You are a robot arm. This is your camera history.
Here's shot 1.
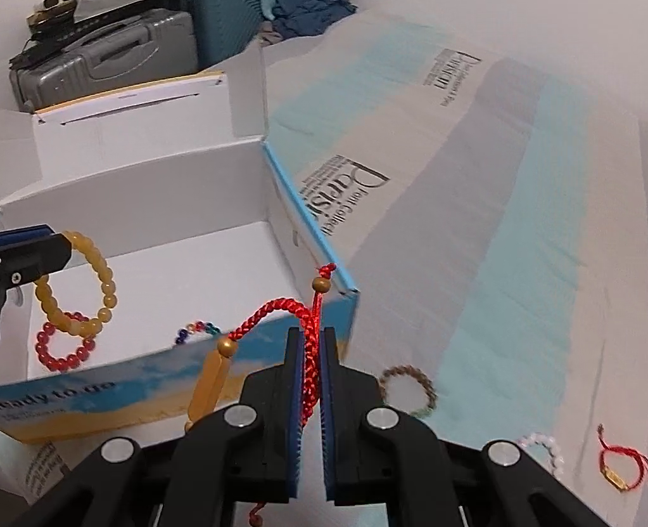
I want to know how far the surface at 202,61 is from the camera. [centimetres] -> approx. 91.1 centimeters
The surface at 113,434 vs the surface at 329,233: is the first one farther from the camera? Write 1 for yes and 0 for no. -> 0
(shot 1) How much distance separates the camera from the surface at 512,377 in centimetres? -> approx. 37.3 centimeters
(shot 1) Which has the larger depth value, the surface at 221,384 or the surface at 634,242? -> the surface at 634,242
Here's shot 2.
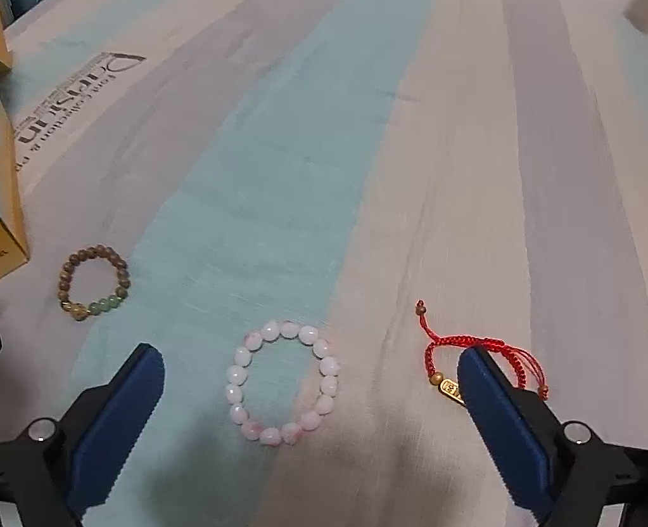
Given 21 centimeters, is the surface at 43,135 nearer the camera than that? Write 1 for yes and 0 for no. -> 0
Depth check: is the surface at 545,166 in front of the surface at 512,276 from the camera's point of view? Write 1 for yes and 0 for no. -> 0
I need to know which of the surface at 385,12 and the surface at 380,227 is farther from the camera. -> the surface at 385,12
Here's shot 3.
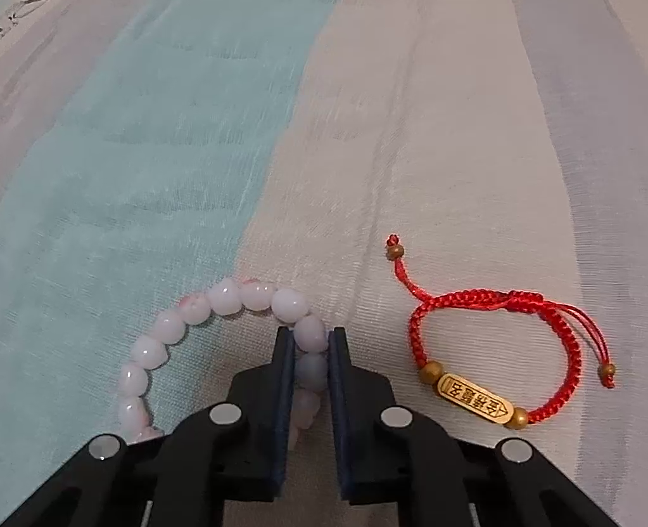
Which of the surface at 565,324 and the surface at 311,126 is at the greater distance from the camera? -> the surface at 311,126
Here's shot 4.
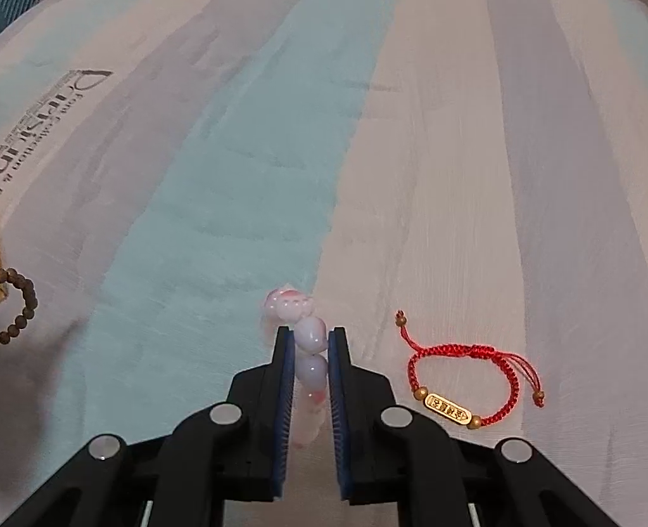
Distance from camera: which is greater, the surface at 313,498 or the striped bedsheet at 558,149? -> the striped bedsheet at 558,149
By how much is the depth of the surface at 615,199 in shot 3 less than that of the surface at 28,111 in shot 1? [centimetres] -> 45.0 centimeters
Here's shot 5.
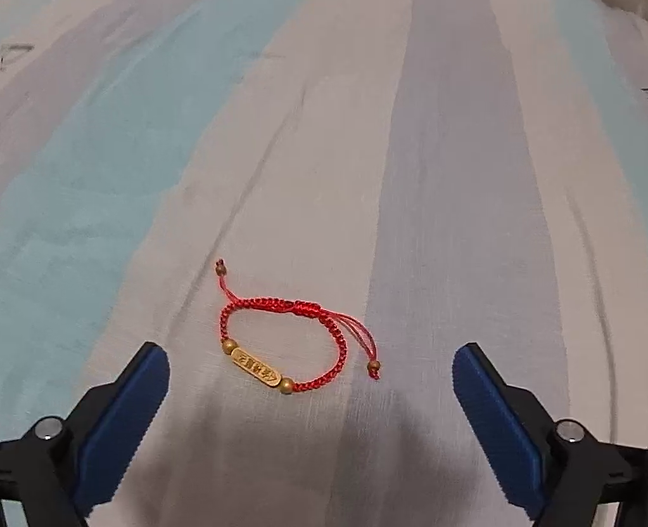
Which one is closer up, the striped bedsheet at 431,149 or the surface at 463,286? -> the surface at 463,286
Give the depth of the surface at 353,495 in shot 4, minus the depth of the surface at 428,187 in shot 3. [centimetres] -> -9.8 centimeters
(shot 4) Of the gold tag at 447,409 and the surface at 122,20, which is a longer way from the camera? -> the surface at 122,20
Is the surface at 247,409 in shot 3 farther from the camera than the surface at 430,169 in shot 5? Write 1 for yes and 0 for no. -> 0
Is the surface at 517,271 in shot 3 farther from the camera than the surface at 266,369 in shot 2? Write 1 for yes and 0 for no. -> 0
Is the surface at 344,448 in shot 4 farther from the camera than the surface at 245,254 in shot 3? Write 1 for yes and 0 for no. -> 0
